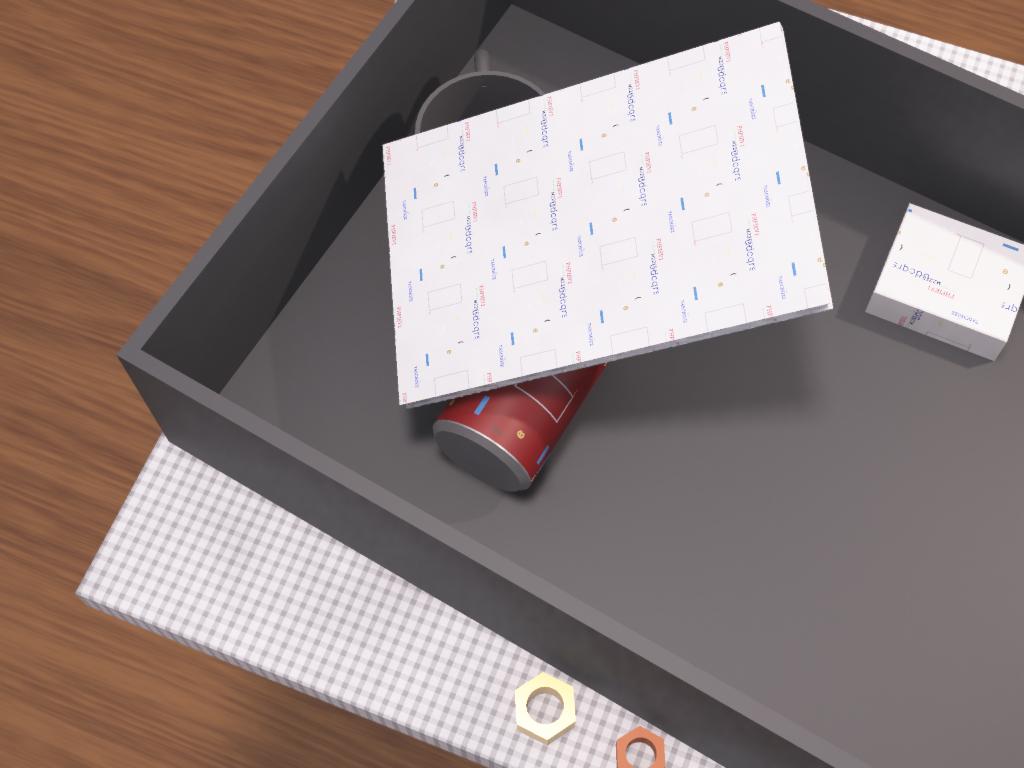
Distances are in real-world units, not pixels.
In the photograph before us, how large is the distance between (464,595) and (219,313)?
217mm

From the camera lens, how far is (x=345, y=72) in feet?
2.755

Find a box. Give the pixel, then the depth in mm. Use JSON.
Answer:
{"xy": [951, 282], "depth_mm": 876}

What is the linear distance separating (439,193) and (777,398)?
0.240 metres

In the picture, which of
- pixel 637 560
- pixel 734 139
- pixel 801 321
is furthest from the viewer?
pixel 801 321

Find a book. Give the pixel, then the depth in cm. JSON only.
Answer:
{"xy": [603, 222], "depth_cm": 78.4}

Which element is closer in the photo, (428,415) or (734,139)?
(734,139)

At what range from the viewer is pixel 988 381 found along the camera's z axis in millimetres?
877

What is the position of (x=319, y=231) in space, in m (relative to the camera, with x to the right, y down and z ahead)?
(-0.121, -0.096, 0.900)

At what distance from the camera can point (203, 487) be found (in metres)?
0.860

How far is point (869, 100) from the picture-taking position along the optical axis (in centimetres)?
88.6

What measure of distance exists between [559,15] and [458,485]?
348mm

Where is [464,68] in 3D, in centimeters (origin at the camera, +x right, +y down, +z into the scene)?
(-3.3, -21.7, 98.4)

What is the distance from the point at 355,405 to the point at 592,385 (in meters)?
0.148

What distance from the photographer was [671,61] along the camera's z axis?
796 mm

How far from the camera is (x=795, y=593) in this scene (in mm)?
823

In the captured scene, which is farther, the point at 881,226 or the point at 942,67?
the point at 881,226

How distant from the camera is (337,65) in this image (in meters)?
1.921

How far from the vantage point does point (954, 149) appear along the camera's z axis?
34.69 inches
